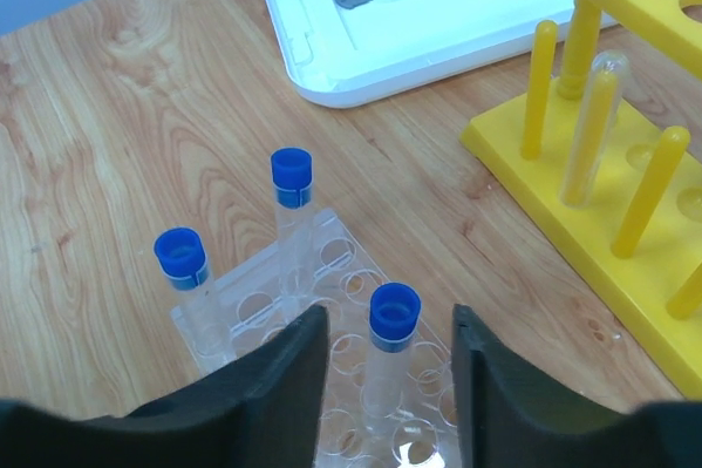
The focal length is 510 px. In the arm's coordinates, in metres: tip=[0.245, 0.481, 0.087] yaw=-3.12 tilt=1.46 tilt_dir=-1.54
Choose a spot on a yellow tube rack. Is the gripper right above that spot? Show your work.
Yellow tube rack: pixel (686, 251)
Where the gripper would land: (390, 320)
Error right in the image ~ 0.115 m
Error up in the image ~ 0.049 m
Image right, in the arm's axes = (cos(yaw), sin(yaw)) = (cos(-3.12), sin(-3.12)) = (-1.000, -0.022)
Image up, in the arm's axes = (-sin(yaw), cos(yaw)) = (0.022, -1.000)
Move = error right * image right + error up * image up = 0.115 * (-1.000, -0.022) + 0.049 * (0.022, -1.000) = (-0.114, -0.052) m
New position = tip + move = (0.245, 0.481) + (-0.114, -0.052) = (0.131, 0.429) m
Distance to move = sqrt((-0.114)**2 + (-0.052)**2) = 0.125 m
Lined up (within 0.02 m)? 0.125 >= 0.02, so no
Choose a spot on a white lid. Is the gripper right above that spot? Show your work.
White lid: pixel (437, 25)
Where the gripper would land: (390, 320)
Error right in the image ~ 0.017 m
Error up in the image ~ 0.226 m
Image right, in the arm's axes = (cos(yaw), sin(yaw)) = (cos(-3.12), sin(-3.12)) = (-1.000, -0.022)
Image up, in the arm's axes = (-sin(yaw), cos(yaw)) = (0.022, -1.000)
Move = error right * image right + error up * image up = 0.017 * (-1.000, -0.022) + 0.226 * (0.022, -1.000) = (-0.012, -0.226) m
New position = tip + move = (0.245, 0.481) + (-0.012, -0.226) = (0.233, 0.255) m
Distance to move = sqrt((-0.012)**2 + (-0.226)**2) = 0.226 m
Lined up (within 0.02 m)? 0.226 >= 0.02, so no
